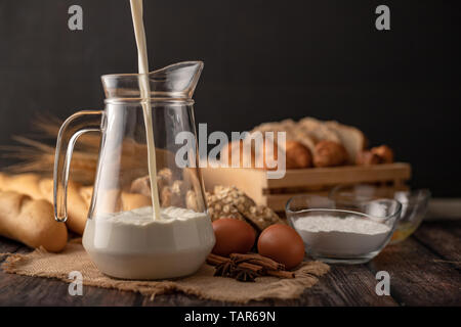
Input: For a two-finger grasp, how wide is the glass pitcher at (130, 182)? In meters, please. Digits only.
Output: 0.146
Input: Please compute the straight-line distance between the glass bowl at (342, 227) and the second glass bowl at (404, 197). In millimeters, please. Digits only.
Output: 216
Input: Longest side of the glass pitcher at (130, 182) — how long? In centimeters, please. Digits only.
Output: 20.6
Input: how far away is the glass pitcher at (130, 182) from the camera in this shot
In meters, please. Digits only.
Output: 0.832
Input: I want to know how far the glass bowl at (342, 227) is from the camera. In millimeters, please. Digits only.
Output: 927
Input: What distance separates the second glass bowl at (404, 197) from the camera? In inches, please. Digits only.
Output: 43.8
